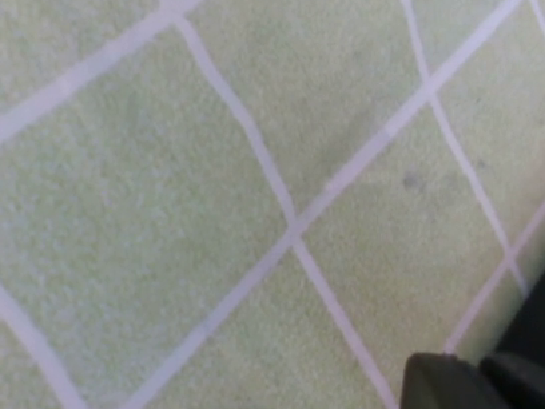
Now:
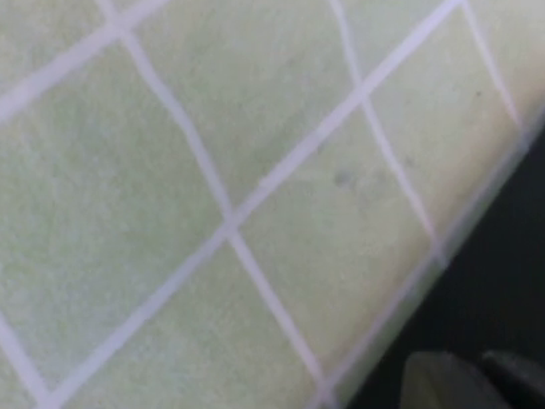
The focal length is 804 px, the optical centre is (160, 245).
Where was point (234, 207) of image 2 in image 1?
[298, 212]
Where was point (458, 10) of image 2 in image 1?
[526, 2]
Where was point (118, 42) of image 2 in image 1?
[172, 28]
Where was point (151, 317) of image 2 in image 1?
[210, 338]
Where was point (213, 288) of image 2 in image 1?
[276, 304]
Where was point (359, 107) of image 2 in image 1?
[428, 104]
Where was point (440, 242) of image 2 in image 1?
[514, 252]
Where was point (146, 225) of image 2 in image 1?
[203, 233]
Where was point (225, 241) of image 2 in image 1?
[289, 249]
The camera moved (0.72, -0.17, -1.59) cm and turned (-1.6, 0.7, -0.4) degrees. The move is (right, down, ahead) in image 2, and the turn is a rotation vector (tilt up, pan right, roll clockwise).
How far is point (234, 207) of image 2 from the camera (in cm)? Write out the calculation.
Match in image 1: (298, 212)
Lens distortion: small
With the camera's turn undone = (298, 212) rotated by (1.6, -0.7, 0.4) degrees = (288, 190)
Parallax in x = 288 − 234 = 54 px
Pixels from centre = 288 − 160 = 128 px
Depth = (focal length × move right − pixels from centre × move ahead) / parallax = (804 × 0.72 − 128 × (-1.59)) / 54 = (578.88 − (-203.52)) / 54 = 782.4 / 54 = 14.5 cm
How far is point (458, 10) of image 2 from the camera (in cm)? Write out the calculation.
Match in image 1: (526, 2)
Lens distortion: small
With the camera's turn undone = (526, 2) rotated by (1.6, -0.7, 0.4) degrees = (519, -19)
Parallax in x = 519 − 458 = 61 px
Pixels from centre = 519 − 160 = 359 px
Depth = (focal length × move right − pixels from centre × move ahead) / parallax = (804 × 0.72 − 359 × (-1.59)) / 61 = (578.88 − (-570.81)) / 61 = 1149.69 / 61 = 18.8 cm
